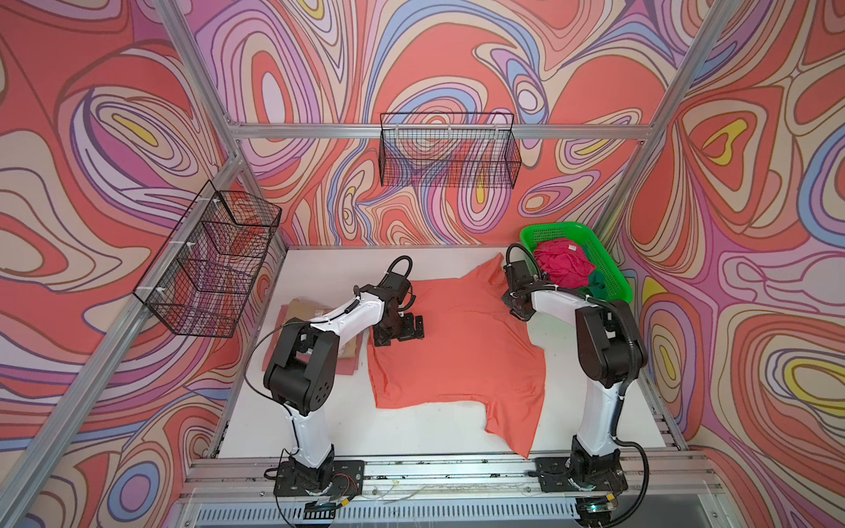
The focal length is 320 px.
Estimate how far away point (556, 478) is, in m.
0.741
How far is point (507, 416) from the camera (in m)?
0.833
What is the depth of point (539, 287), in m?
0.748
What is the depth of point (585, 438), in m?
0.654
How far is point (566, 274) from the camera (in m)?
1.078
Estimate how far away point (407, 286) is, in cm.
81.9
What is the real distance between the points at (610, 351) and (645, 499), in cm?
42.0
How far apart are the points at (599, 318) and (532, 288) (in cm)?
20.8
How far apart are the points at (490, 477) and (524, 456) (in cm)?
9.6
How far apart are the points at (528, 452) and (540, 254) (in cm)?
62.4
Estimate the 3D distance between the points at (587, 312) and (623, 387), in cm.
15.0
